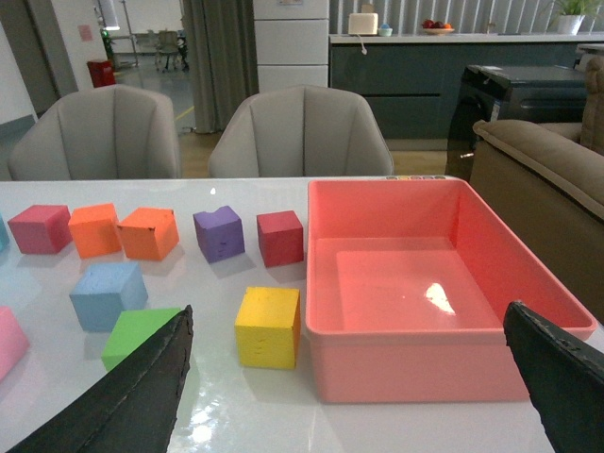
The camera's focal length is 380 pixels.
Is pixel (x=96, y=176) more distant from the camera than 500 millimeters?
Yes.

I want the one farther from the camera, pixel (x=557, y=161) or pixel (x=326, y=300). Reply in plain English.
The farther one is pixel (x=557, y=161).

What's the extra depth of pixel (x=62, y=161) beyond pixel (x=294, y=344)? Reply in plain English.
664 millimeters.

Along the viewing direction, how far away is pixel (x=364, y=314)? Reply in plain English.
475 millimeters from the camera.

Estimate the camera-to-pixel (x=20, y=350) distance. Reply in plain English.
About 418 millimeters from the camera.

